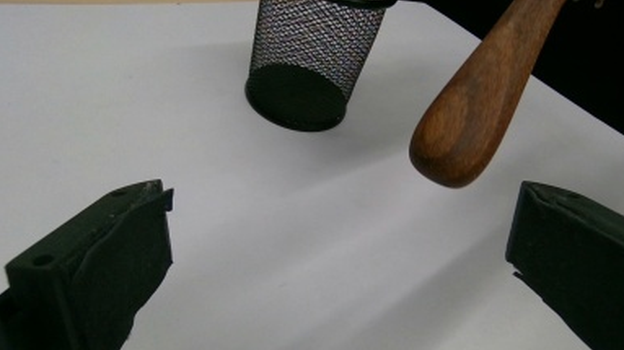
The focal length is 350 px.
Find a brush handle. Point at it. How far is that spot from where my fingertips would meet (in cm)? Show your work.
Where the fingertips would meet: at (348, 213), depth ≈ 11.2 cm
Brush handle: at (468, 116), depth ≈ 12.7 cm
Ahead = object depth − fingertip depth = 12.7 − 11.2 = 1.5 cm
Right of the fingertips ≈ 4.5 cm
Down from the fingertips ≈ -3.4 cm
Straight-line distance = √(ahead² + right² + down²) = √(1.5² + 4.5² + (-3.4)²) = 5.8 cm
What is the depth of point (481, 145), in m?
0.126
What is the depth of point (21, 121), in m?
0.199
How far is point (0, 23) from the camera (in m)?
0.252
